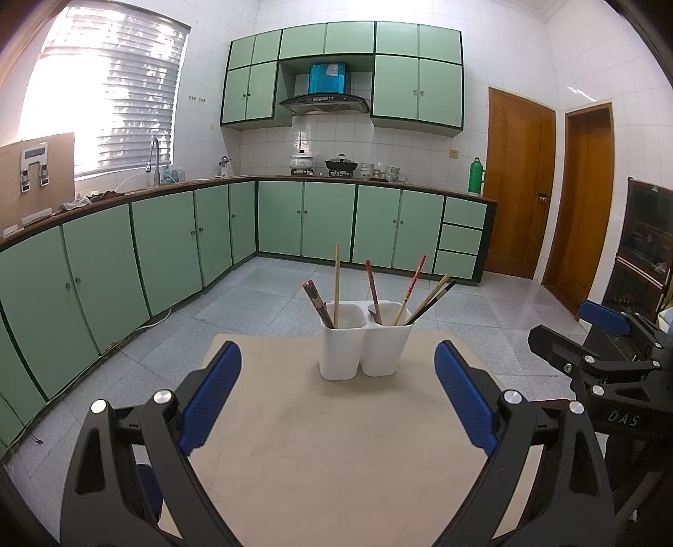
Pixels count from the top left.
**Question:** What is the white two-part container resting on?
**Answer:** The beige tabletop

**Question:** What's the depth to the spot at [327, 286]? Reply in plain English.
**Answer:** It's 1.95 meters away.

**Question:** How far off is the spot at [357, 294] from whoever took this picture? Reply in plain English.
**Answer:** It's 1.87 meters away.

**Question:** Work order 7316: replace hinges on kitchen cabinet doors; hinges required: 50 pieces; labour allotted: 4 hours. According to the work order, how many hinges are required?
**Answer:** 50 pieces

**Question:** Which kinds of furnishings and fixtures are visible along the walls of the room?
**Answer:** Cabinets, a counter, a range hood, a window with blinds, and wooden doors

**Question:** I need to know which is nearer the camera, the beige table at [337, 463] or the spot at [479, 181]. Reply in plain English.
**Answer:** I'd say the beige table at [337, 463].

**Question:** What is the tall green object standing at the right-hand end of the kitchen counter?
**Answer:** A green bottle or flask

